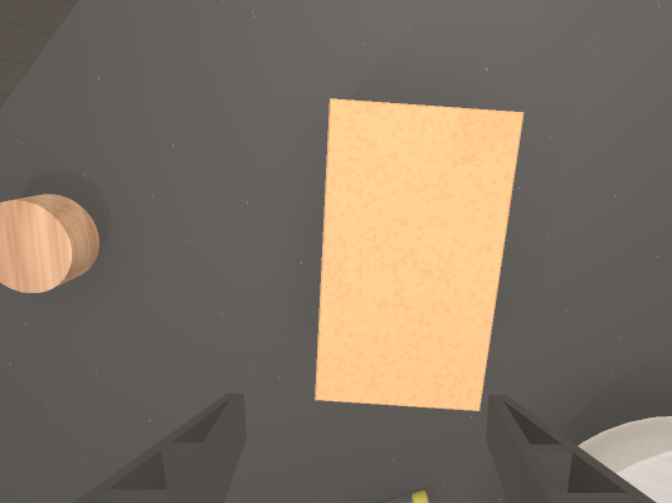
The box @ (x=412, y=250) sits 21.8 centimeters from the camera.
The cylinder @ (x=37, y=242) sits 27.8 centimeters from the camera.
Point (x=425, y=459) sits 32.8 centimeters from the camera.
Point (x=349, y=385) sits 23.5 centimeters from the camera.
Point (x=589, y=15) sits 26.2 centimeters from the camera.
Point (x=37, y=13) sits 73.8 centimeters from the camera.
